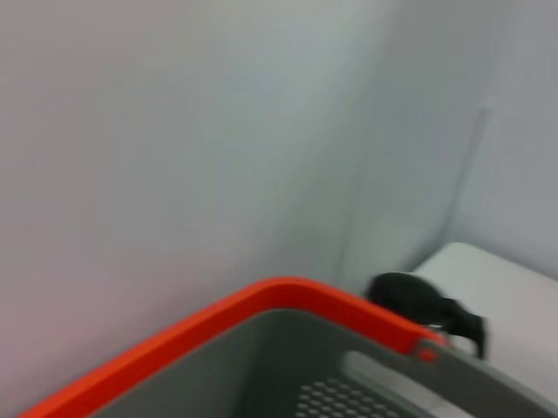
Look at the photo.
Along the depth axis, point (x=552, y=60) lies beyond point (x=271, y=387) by 268 millimeters.
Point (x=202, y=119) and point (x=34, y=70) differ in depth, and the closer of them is point (x=34, y=70).
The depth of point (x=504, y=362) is 618 millimeters.
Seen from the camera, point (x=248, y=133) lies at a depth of 374 millimeters.
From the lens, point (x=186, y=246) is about 374 millimeters away.
